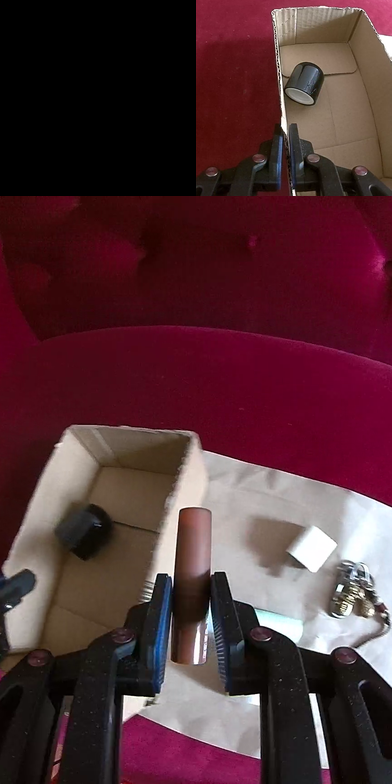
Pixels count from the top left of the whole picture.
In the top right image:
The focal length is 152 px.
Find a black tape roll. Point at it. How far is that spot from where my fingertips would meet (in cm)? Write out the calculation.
Where the fingertips would meet: pixel (285, 127), depth: about 13.1 cm
Black tape roll: pixel (304, 84), depth: about 15.4 cm
Ahead = object depth - fingertip depth = 15.4 - 13.1 = 2.3 cm
Right of the fingertips: about 1.9 cm
Down from the fingertips: about -3.9 cm
Total distance = sqrt(ahead^2 + right^2 + down^2) = sqrt(2.3^2 + 1.9^2 + (-3.9)^2) = 4.9 cm
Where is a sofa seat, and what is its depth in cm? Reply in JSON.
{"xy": [200, 71], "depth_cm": 19.4}
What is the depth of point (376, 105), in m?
0.163
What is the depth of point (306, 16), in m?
0.172
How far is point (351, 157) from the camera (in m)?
0.151
